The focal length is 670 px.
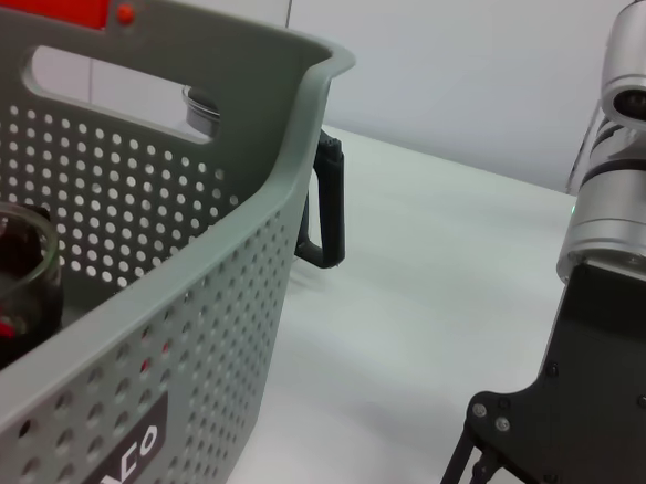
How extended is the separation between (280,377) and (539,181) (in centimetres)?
53.7

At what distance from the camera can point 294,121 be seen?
8.95 inches

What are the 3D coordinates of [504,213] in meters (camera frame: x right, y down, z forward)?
(0.185, -0.029, 0.689)

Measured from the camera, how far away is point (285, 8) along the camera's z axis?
824 mm

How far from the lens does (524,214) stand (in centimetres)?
69.6

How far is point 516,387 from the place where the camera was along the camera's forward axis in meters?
0.422

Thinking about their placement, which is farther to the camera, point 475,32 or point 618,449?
point 475,32

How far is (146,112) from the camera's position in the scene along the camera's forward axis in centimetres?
61.4

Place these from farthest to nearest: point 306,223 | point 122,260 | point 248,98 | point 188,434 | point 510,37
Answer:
point 510,37 → point 306,223 → point 122,260 → point 248,98 → point 188,434

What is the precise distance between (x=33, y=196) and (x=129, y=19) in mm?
115

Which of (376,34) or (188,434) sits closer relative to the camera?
(188,434)

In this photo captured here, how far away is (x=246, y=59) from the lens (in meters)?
0.306

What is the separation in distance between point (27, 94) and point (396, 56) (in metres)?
0.539

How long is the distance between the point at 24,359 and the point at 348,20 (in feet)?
2.450

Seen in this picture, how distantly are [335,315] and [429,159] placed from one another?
40.1cm

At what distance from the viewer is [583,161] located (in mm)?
793

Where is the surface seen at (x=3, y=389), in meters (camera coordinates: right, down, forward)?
(-0.055, 0.026, 0.117)

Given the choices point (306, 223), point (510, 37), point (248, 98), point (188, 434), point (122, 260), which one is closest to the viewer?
point (188, 434)

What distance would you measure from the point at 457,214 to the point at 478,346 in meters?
0.230

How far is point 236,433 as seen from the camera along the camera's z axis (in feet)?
0.943

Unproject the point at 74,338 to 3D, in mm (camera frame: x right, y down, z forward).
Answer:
(-49, 19, 133)

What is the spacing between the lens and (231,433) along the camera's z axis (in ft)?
0.908

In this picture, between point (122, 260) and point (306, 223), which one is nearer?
point (122, 260)
